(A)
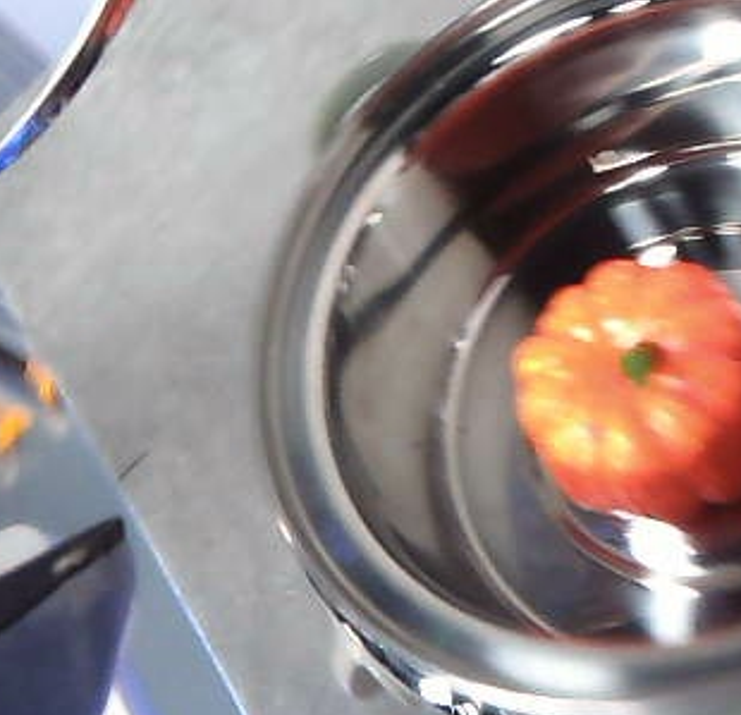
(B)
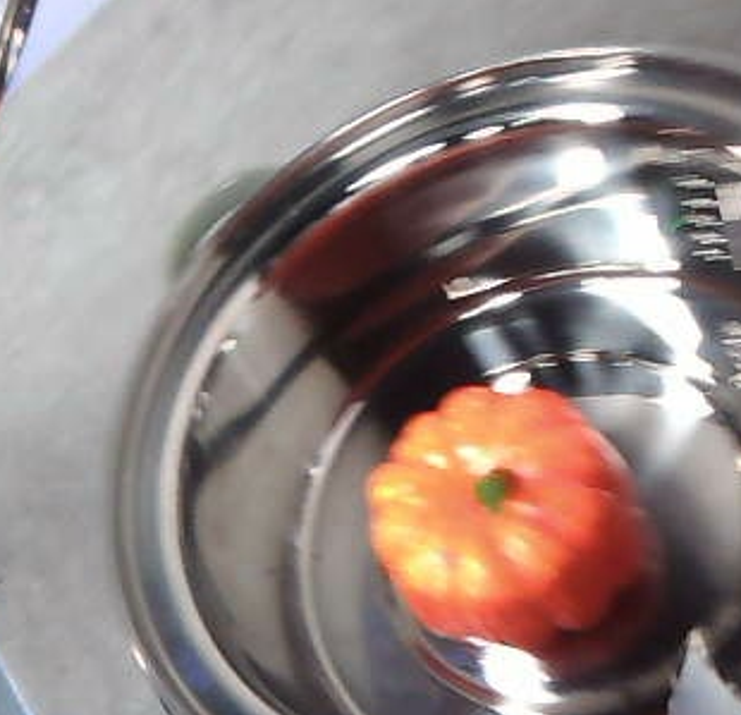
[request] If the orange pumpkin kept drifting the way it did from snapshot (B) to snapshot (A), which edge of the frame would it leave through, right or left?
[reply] Right.
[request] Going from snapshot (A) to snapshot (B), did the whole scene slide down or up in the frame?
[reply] Down.
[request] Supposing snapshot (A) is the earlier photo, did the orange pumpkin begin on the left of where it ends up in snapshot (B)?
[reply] No.
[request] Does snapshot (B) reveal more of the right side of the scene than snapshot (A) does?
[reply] Yes.
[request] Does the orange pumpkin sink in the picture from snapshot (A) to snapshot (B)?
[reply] Yes.
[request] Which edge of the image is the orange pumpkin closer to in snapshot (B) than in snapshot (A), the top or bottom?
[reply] Bottom.
